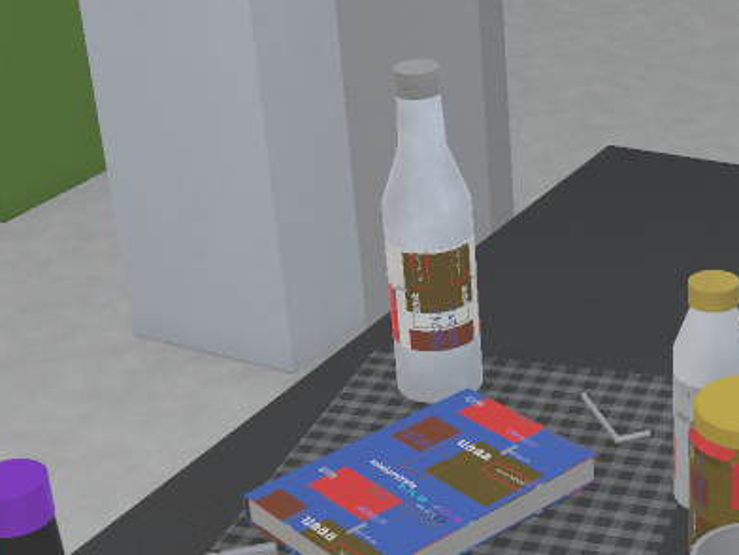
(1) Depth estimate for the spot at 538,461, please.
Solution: 104 cm
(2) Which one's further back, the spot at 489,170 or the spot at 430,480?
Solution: the spot at 489,170
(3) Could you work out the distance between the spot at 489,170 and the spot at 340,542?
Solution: 142 cm
